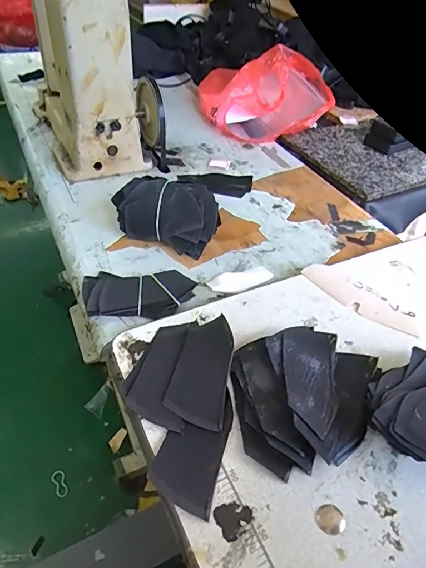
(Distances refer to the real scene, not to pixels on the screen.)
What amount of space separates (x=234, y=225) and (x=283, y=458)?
1.322 feet

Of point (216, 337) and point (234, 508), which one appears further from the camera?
point (216, 337)

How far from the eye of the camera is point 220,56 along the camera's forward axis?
4.373ft

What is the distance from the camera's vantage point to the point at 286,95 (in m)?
0.937

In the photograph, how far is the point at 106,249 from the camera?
604 mm

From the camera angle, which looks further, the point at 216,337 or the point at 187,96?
the point at 187,96

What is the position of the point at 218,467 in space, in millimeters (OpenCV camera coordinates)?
(5, 169, 368)

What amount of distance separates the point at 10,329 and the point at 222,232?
103.6 cm

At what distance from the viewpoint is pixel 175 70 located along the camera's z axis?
1.147 meters

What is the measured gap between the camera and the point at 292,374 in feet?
1.355

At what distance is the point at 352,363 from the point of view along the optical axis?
439 mm

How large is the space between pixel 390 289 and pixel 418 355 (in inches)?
5.39

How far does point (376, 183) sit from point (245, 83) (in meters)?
0.390

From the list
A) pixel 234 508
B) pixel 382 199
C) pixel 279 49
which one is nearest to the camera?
pixel 234 508

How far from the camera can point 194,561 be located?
1.042 ft

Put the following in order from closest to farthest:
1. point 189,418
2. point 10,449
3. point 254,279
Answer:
point 189,418 < point 254,279 < point 10,449

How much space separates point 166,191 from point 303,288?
0.241 meters

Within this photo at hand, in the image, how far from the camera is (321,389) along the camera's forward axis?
411mm

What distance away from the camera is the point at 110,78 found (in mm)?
658

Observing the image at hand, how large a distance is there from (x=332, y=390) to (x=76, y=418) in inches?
38.07

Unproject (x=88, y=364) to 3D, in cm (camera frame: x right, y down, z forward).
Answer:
(-39.7, 25.9, 128.1)

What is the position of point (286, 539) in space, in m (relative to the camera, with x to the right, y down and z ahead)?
(0.061, 0.213, 0.333)

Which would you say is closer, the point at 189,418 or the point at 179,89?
the point at 189,418
